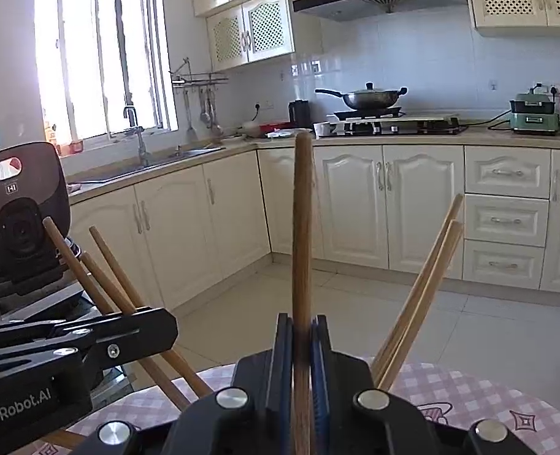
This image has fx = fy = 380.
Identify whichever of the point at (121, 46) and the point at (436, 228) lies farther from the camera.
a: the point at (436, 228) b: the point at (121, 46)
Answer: b
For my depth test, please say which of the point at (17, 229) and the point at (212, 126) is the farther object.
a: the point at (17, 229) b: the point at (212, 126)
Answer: b
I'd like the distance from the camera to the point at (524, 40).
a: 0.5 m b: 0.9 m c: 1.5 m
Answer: c
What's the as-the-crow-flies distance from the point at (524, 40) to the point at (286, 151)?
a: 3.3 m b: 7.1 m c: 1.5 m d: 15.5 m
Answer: c
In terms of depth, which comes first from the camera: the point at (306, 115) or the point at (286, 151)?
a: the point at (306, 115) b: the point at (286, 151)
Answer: b
